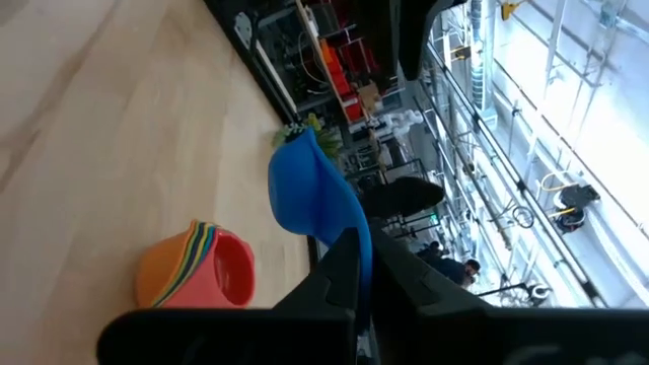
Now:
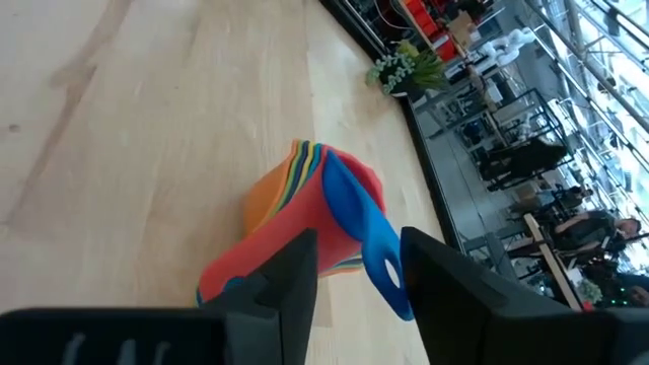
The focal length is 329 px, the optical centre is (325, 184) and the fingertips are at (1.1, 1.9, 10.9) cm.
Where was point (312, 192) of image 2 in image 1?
[205, 273]
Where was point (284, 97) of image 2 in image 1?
[196, 159]
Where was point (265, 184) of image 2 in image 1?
[164, 249]
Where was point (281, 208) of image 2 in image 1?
[175, 285]
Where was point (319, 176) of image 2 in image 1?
[212, 258]
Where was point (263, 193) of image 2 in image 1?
[162, 259]
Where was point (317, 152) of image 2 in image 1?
[211, 233]
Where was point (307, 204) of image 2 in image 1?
[200, 286]
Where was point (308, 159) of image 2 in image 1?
[203, 239]
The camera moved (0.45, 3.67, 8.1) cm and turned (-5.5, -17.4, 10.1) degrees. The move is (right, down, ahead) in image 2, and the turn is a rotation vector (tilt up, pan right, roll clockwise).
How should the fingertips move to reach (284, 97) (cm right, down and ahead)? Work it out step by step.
In image 1: (196, 159)
Lens distortion: small
Corrected for the turn = (196, 159) rotated by (5.5, 17.4, -10.1) degrees = (296, 143)
Shift in y = 143 - 97 = 46 px
Pixels from centre = 143 - 184 = -41 px
Depth = (focal length * move down - pixels from centre * move ahead) / shift = (329 * 3.67 - (-41) * 8.1) / 46 = (1207.43 - (-332.1)) / 46 = 1539.53 / 46 = 33.5 cm
Right of the camera = (x - centre x) * depth / focal length = (284 - 325) * 33.5 / 329 = -4.2 cm
Down from the camera = (y - centre y) * depth / focal length = (97 - 184) * 33.5 / 329 = -8.9 cm
From the fingertips = (right, down, depth) - fingertips = (-4.2, -8.9, 33.5) - (1.1, 1.9, 10.9) = (-5.3, -10.8, 22.6) cm
Between the fingers? no
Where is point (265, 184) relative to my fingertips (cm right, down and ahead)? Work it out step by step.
In image 1: (164, 249)
Lens distortion: small
Corrected for the turn = (164, 249) rotated by (5.5, 17.4, -10.1) degrees = (285, 229)
Shift in y = 229 - 184 = 45 px
Pixels from centre = 229 - 184 = 45 px
Depth = (focal length * move down - pixels from centre * move ahead) / shift = (329 * 3.67 - 45 * 8.1) / 45 = (1207.43 - 364.5) / 45 = 842.93 / 45 = 18.7 cm
Right of the camera = (x - centre x) * depth / focal length = (265 - 325) * 18.7 / 329 = -3.4 cm
Down from the camera = (y - centre y) * depth / focal length = (184 - 184) * 18.7 / 329 = 0.0 cm
From the fingertips = (right, down, depth) - fingertips = (-3.4, 0.0, 18.7) - (1.1, 1.9, 10.9) = (-4.5, -1.9, 7.8) cm
Between the fingers? no
